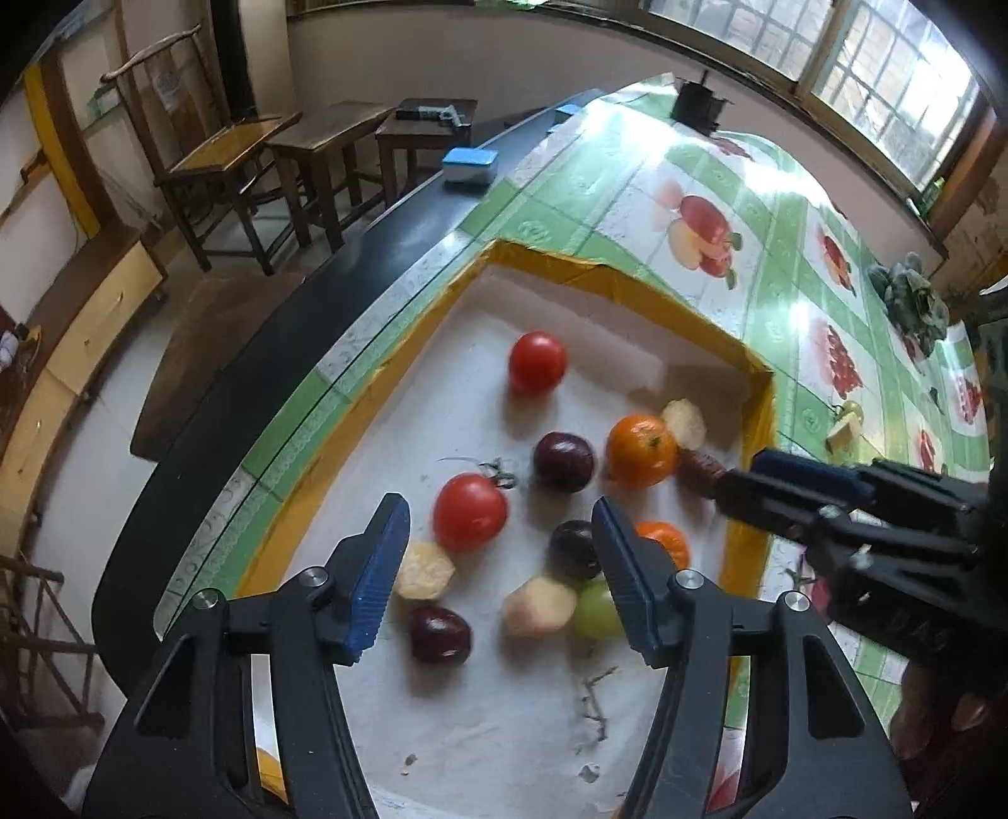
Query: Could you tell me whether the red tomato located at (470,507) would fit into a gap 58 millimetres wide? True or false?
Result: true
